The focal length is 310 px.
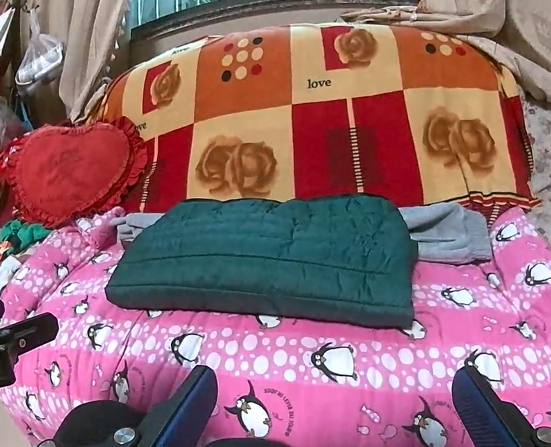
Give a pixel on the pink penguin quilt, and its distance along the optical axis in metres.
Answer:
(328, 355), 0.335 metres

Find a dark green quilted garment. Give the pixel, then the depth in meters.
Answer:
[272, 261], 0.393 meters

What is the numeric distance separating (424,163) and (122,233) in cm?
72.1

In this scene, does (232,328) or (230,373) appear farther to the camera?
(232,328)

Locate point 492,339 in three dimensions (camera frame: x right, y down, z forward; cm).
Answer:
(27.5, 14.0, 30.9)

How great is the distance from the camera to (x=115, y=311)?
18.03 inches

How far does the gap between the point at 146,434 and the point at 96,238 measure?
77.3 centimetres

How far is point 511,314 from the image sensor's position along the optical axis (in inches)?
13.75

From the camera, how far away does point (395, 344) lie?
33.5 cm

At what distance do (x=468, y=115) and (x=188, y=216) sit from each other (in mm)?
656

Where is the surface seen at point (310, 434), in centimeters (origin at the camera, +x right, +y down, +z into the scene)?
(2.8, 20.7, 25.8)

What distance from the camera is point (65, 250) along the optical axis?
0.661m

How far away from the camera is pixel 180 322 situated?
1.367ft

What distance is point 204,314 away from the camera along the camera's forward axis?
16.77 inches

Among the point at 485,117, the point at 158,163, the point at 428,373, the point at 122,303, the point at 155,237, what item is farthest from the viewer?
the point at 158,163

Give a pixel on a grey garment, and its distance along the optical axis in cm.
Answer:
(449, 233), 54.1 cm

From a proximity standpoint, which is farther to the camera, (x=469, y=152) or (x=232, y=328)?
(x=469, y=152)

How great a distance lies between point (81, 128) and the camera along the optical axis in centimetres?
78.8

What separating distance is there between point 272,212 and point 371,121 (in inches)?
13.15

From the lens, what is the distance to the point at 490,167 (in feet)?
1.872
